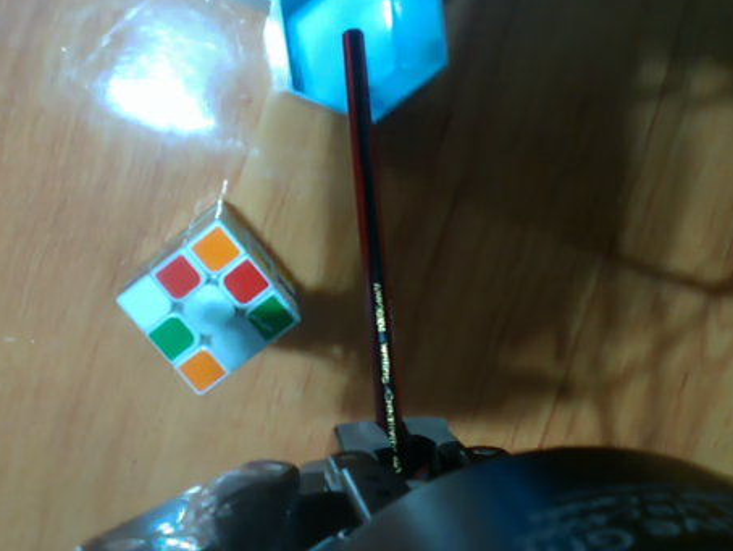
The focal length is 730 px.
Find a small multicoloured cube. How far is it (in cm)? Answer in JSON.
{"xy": [209, 302], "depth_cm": 29.7}
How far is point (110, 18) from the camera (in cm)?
32.4
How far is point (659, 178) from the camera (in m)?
0.346
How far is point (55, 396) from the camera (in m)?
0.366
